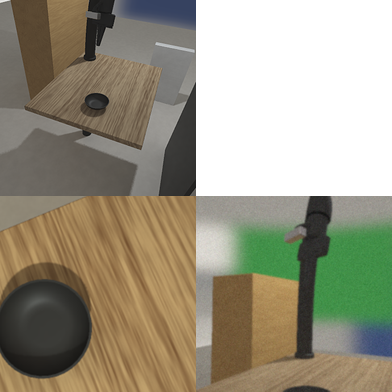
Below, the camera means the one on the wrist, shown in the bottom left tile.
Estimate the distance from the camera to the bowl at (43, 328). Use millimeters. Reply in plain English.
402 millimetres from the camera.
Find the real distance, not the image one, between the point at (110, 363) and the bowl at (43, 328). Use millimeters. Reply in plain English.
Around 100 millimetres, point to point.
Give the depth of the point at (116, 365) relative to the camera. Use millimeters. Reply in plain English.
The point at (116, 365) sits about 398 millimetres away.
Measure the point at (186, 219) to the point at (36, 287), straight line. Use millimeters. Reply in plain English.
That's roughly 229 millimetres.
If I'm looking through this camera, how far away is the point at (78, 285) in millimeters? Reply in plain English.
416 millimetres from the camera.
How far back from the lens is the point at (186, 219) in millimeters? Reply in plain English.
430 millimetres from the camera.
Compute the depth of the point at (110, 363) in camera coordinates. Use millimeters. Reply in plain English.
Roughly 398 millimetres from the viewpoint.
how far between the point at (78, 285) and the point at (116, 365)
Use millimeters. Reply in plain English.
Around 120 millimetres, point to point.
